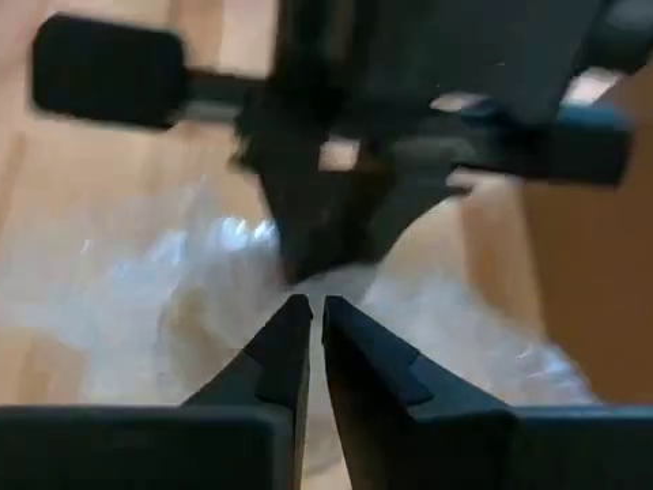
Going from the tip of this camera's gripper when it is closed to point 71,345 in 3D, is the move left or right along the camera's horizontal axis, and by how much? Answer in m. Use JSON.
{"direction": "left", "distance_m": 0.136}

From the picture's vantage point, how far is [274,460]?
36 mm

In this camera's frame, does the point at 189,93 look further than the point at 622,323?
No

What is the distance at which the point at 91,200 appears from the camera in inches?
10.03

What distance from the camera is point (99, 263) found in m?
0.241

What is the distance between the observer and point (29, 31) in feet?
0.946

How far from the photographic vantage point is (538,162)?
5.43 inches

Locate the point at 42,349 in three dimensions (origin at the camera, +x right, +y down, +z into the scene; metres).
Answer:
(-0.149, 0.055, 0.217)

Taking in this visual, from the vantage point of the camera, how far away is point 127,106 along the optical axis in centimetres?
10.7

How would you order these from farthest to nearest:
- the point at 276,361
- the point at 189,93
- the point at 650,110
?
the point at 650,110
the point at 189,93
the point at 276,361

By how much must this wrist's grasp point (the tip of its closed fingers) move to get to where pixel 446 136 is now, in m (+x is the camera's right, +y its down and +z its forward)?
(0.034, -0.050, 0.020)

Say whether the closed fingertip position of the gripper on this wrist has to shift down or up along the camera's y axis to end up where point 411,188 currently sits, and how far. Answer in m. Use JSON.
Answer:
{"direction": "up", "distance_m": 0.036}

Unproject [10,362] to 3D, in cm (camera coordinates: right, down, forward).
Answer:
(-16.2, 6.1, 21.1)

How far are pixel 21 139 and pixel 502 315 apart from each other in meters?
0.326

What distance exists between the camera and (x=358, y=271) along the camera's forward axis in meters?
0.147

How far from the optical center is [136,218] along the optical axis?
25.8cm

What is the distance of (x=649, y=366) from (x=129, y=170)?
0.304 metres

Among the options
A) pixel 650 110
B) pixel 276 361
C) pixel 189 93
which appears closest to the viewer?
pixel 276 361

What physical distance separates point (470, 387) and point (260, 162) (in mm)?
82

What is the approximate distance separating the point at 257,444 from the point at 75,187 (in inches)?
10.67

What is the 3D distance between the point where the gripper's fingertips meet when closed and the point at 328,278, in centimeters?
3.5

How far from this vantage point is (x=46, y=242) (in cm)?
23.8

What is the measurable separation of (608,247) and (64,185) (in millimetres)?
320

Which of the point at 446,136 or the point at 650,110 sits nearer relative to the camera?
the point at 446,136

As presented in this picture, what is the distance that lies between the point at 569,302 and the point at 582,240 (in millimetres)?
39

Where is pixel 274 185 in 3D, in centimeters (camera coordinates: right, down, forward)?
(-1.6, -1.7, 12.8)
